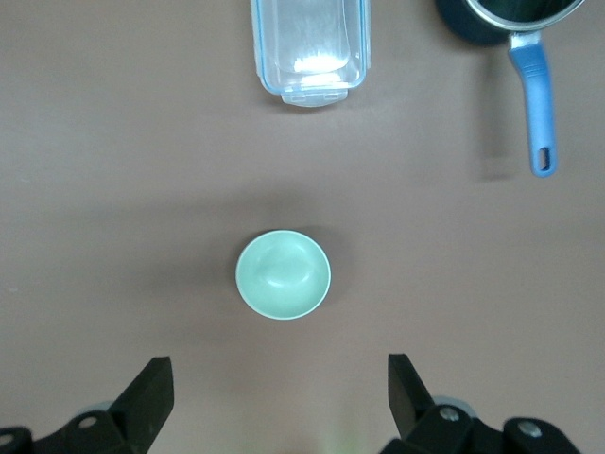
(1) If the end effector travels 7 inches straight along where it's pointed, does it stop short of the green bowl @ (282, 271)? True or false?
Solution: True.
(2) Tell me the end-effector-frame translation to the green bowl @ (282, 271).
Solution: 0.8 inches left, 2.1 inches down, 15.7 inches forward.
